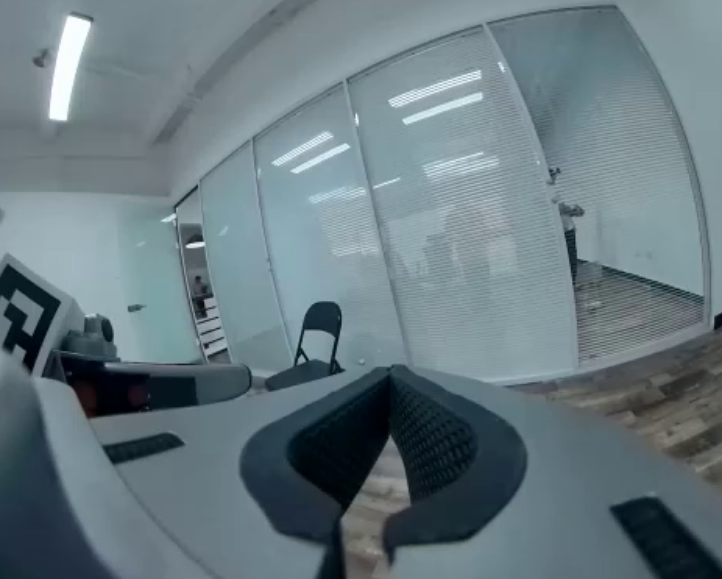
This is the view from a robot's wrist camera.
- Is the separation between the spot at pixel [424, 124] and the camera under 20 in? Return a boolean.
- false
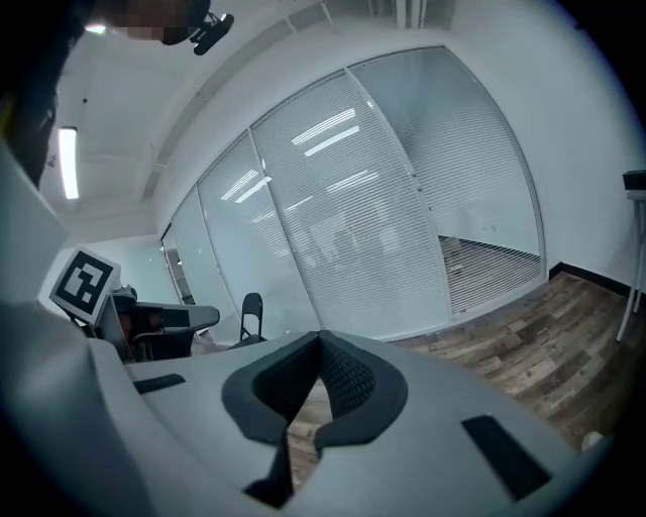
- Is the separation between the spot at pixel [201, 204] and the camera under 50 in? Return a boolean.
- false
